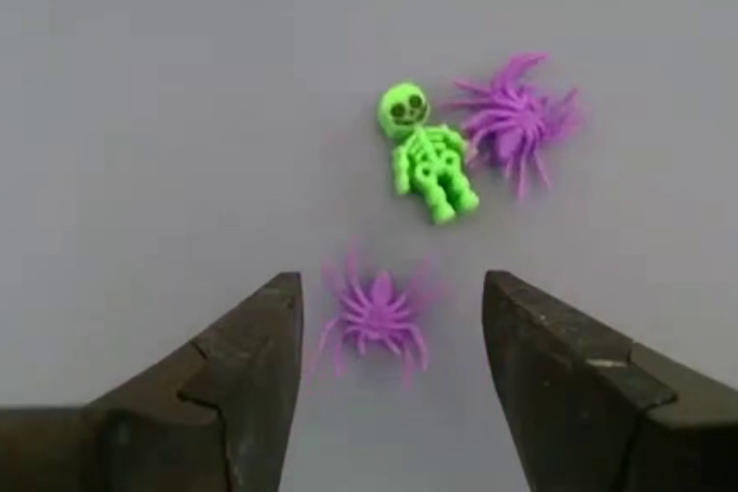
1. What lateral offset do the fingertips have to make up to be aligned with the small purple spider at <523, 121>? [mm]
right by 32 millimetres
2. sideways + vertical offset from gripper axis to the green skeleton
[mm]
right by 8 millimetres and up by 21 millimetres
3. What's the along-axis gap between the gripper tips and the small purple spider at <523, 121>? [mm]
approximately 38 millimetres
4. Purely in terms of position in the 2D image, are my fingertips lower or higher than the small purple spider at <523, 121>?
lower
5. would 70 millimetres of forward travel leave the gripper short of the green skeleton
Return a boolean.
false
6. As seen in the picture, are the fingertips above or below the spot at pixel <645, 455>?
above
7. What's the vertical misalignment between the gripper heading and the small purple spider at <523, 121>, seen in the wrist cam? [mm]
up by 28 millimetres
